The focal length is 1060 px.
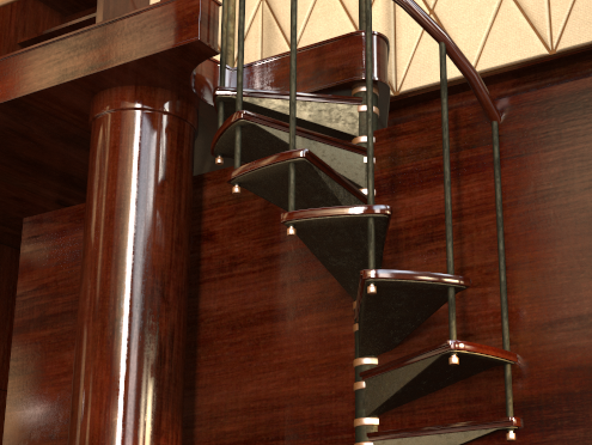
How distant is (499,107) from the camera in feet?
9.64

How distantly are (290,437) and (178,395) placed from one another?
0.33 meters

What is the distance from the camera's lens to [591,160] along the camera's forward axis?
2.73 metres

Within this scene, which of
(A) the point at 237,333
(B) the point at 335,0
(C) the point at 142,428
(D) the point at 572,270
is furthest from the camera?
(B) the point at 335,0

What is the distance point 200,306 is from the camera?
3.34 meters

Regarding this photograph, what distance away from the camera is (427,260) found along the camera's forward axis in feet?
9.59

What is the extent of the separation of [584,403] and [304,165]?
93 cm

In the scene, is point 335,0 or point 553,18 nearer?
point 553,18

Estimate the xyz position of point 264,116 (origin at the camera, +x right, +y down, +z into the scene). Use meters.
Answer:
(-0.08, -0.29, 2.94)

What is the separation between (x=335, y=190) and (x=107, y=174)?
0.72 meters

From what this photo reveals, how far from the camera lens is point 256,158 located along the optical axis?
3108mm

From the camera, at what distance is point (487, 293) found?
279 cm

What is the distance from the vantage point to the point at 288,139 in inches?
117

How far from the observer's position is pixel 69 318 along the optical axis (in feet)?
11.9

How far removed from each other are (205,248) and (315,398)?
0.67m

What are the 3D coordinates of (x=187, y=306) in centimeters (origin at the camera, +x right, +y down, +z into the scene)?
(-32, 25, 316)

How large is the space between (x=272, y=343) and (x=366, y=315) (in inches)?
19.4

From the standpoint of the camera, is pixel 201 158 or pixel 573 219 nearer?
pixel 573 219

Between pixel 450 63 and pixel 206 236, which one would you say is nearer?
pixel 206 236

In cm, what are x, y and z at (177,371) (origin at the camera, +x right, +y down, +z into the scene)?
(-33, 42, 304)

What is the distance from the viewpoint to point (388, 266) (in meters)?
2.99

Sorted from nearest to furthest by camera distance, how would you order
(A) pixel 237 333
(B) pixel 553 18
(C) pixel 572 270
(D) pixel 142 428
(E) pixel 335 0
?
(C) pixel 572 270, (D) pixel 142 428, (A) pixel 237 333, (B) pixel 553 18, (E) pixel 335 0

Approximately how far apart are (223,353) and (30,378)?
31.6 inches
